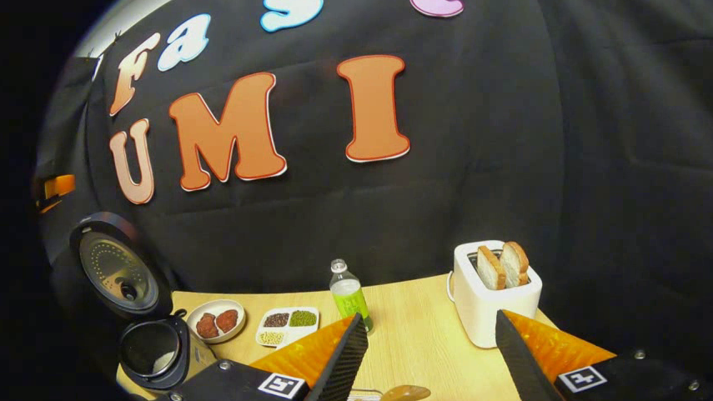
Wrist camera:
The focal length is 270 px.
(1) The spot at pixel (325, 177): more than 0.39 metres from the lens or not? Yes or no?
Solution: yes
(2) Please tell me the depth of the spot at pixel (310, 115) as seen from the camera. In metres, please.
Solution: 0.627 metres
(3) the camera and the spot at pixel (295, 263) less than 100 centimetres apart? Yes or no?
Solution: yes
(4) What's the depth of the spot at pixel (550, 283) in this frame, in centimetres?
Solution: 67.3 centimetres
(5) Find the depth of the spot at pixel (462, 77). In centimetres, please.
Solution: 57.4 centimetres
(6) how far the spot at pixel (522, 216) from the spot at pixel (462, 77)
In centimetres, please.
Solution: 48.8 centimetres
